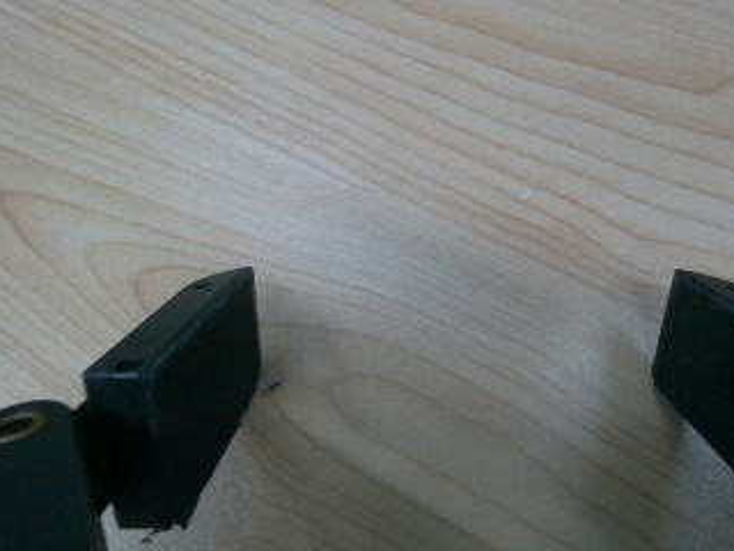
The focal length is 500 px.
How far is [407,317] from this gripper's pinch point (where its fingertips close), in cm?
1.0

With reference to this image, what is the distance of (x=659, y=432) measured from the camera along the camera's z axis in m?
0.092

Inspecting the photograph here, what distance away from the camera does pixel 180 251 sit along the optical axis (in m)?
0.120

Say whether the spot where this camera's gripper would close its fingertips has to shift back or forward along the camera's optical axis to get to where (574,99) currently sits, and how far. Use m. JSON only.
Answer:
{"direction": "forward", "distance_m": 0.021}

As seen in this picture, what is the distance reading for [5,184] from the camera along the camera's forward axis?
0.436 feet

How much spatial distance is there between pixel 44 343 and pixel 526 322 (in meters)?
0.103

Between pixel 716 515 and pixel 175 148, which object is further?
pixel 175 148

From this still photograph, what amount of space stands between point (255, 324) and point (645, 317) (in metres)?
0.081

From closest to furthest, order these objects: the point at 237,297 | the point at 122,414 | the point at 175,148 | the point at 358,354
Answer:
the point at 122,414 → the point at 237,297 → the point at 358,354 → the point at 175,148

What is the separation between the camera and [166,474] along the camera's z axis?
6.5 cm

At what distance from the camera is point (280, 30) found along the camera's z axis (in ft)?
0.504

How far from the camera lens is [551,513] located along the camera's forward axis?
88mm

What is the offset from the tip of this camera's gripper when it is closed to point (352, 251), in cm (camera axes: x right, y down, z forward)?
(-2.1, -1.2, 0.5)

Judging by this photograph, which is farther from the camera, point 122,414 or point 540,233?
point 540,233

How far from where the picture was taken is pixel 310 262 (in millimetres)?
115

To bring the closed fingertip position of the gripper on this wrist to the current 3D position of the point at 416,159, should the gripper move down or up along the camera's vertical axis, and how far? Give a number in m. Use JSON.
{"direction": "up", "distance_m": 0.036}

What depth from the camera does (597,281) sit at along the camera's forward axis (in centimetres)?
10.7

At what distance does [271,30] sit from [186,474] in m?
0.132

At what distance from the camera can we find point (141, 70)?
0.491 ft

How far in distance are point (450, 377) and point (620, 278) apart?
1.76 inches

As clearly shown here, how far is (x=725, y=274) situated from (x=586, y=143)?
1.81 inches

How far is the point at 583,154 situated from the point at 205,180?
3.79 inches

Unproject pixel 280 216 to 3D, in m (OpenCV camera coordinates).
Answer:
(-0.020, -0.014, 0.122)

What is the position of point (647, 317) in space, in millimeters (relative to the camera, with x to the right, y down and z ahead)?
(61, 9, 103)

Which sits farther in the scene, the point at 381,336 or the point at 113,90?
the point at 113,90

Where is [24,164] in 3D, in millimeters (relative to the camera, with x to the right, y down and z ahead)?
(-88, -29, 136)

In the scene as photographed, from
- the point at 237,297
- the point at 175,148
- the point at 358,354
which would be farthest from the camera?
the point at 175,148
